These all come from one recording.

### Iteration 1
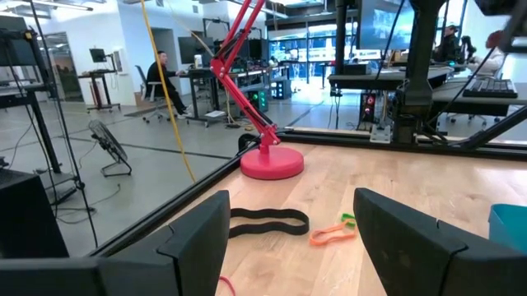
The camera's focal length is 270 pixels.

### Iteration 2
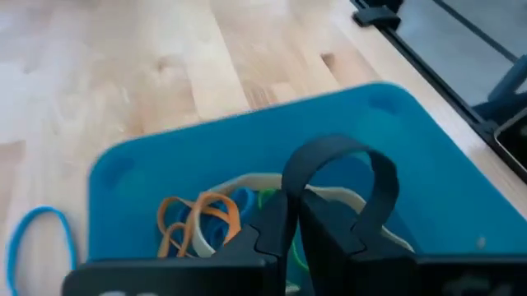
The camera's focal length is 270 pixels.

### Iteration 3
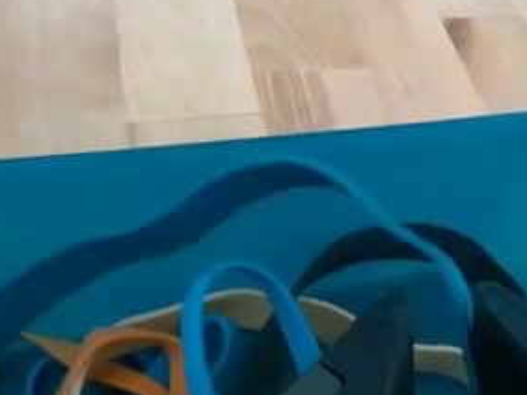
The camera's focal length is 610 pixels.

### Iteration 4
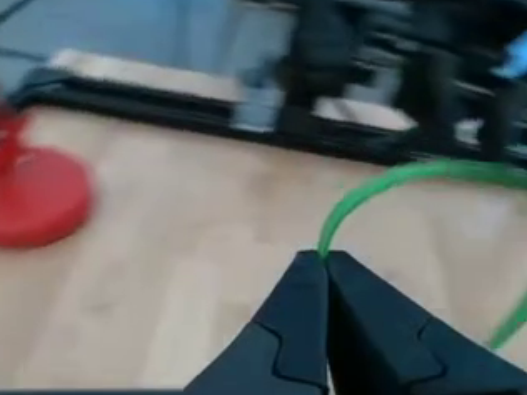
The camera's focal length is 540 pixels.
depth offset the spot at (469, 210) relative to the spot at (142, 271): 0.17 metres.
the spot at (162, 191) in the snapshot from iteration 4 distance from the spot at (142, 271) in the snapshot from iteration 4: 0.13 metres.
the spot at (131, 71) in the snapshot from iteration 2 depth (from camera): 0.27 metres.
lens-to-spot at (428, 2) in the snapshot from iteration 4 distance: 0.43 metres.
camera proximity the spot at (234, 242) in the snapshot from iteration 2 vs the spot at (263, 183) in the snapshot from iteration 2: The spot at (234, 242) in the snapshot from iteration 2.
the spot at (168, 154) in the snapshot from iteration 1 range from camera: 3.14 metres.
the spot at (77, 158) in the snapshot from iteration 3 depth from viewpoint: 0.13 metres.
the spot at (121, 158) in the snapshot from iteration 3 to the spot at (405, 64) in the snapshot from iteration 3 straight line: 0.16 metres.
